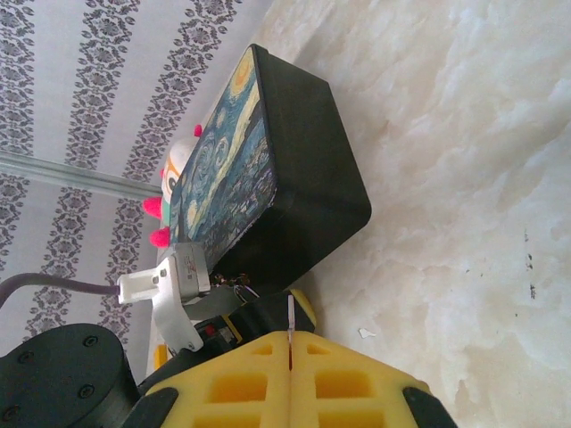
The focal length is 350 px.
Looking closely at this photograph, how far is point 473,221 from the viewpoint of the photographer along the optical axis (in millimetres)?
196

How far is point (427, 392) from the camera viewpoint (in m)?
0.063

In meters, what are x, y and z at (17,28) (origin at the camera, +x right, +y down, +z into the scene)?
(-0.427, -0.302, 0.554)

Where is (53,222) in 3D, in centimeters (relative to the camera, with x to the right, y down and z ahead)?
(-55.5, 1.1, 83.3)

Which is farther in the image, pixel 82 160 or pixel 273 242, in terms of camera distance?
pixel 82 160

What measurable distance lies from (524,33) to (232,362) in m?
0.227

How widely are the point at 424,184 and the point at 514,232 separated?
0.216 ft

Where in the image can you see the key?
[292,314]

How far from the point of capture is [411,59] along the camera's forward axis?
0.851 ft

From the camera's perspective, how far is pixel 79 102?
2.286 ft

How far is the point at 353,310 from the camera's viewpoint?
261 millimetres

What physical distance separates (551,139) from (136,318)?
0.880 metres

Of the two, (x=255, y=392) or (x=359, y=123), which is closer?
(x=255, y=392)

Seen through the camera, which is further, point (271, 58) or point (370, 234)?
point (271, 58)

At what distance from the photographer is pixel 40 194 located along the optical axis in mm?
841

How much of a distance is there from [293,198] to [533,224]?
13.0cm

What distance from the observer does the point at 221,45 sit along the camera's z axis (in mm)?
605

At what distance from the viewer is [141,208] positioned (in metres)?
0.968
